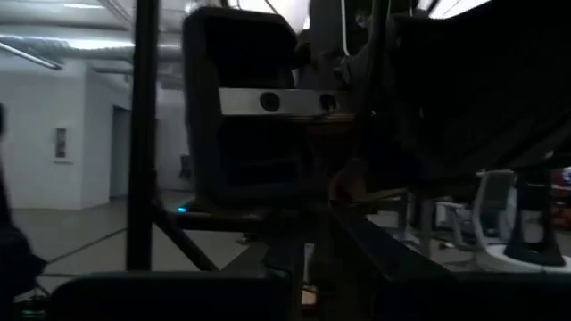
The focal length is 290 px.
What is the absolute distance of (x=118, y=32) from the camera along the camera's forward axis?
446.1 centimetres

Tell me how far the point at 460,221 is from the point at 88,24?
18.365ft

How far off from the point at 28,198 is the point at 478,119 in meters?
6.412

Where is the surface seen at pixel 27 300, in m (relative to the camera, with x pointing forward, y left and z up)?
(0.549, 0.498, -0.266)

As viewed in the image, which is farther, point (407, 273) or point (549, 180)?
point (549, 180)

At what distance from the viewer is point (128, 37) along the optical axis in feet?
14.737

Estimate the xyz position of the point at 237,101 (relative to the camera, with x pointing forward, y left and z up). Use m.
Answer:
(0.083, 0.014, 0.017)

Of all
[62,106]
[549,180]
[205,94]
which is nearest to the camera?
[205,94]

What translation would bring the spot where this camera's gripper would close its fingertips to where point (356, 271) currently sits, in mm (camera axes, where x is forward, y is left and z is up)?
(-36, -7, -9)

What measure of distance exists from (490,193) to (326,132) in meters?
3.439

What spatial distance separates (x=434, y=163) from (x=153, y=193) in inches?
21.22

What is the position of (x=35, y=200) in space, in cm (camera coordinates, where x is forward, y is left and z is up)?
(476.6, 420.8, -64.2)

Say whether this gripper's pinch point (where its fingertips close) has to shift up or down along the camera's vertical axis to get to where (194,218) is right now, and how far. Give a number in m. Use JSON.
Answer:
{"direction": "down", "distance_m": 0.167}

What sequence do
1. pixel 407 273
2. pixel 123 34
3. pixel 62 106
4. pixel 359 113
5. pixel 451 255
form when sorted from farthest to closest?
pixel 62 106
pixel 123 34
pixel 451 255
pixel 359 113
pixel 407 273

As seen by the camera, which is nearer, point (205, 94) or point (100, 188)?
point (205, 94)

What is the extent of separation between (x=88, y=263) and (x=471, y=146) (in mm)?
3595

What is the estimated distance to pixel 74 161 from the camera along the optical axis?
491.0cm

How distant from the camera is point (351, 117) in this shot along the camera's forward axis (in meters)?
0.098

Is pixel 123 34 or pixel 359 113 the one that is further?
pixel 123 34

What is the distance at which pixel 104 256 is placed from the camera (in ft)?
10.029

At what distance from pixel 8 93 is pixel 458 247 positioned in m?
6.922

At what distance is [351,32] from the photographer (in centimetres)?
14.2

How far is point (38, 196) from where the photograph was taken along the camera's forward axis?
4.792 meters

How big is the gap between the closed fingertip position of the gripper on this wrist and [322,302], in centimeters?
51.5

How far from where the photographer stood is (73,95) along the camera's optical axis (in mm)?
4919

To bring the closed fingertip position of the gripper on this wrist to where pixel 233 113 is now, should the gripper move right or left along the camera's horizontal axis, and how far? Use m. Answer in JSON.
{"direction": "left", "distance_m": 0.026}

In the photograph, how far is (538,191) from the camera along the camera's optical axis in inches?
58.38
